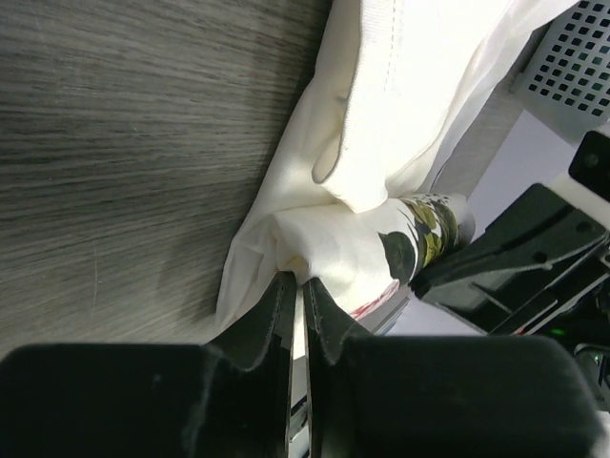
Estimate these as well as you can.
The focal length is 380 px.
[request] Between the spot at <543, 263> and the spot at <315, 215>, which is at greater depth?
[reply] the spot at <543, 263>
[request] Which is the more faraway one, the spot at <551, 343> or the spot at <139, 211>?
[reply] the spot at <139, 211>
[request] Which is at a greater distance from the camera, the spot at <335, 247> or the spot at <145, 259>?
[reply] the spot at <335, 247>
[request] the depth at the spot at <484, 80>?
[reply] 9.8 inches
